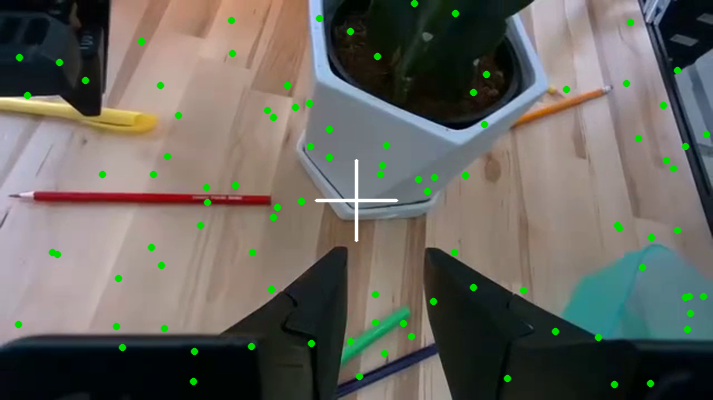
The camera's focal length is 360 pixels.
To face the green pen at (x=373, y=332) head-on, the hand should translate 0.00 metres left and 0.12 metres down.
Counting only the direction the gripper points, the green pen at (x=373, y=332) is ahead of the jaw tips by 0.11 metres.
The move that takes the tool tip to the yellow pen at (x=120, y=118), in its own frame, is 0.20 metres left, 0.02 metres up and 0.19 metres forward.
